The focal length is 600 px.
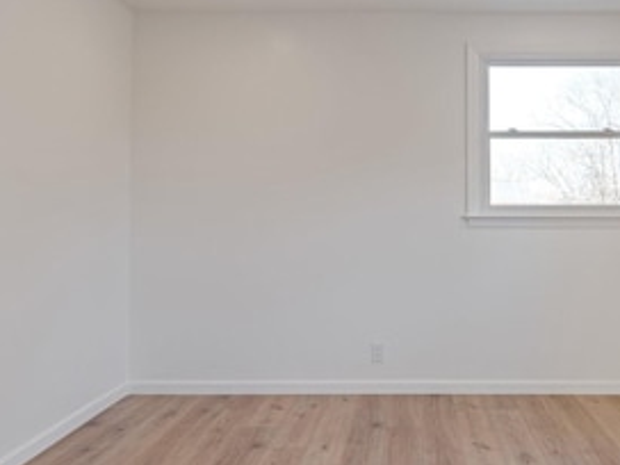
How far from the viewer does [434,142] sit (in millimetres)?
3839

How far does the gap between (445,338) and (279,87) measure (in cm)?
196

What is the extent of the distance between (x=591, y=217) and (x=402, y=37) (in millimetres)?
1697

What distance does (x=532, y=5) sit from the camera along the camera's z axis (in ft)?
11.7

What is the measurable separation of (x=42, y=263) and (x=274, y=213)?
136 centimetres

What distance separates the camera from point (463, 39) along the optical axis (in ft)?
12.4

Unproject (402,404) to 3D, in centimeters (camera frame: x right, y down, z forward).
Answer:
(60, 106, 372)

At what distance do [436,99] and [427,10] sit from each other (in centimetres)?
56

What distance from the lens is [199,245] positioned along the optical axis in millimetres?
4108

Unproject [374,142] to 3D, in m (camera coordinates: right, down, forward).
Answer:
(0.45, -0.59, 3.90)

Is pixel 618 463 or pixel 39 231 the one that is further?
pixel 39 231

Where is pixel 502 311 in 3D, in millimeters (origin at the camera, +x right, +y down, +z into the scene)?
(1274, 508, 3800)

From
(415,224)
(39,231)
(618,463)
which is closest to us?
(618,463)

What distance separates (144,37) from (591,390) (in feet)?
12.1

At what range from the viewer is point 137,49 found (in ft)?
13.5

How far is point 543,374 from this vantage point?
3.76 m

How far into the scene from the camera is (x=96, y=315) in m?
3.81

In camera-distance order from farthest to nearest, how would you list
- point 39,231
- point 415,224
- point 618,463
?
point 415,224
point 39,231
point 618,463

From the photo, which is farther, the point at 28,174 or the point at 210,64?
the point at 210,64

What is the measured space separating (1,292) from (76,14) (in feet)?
5.13

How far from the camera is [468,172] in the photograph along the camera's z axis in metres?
3.80

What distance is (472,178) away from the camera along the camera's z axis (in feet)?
12.5
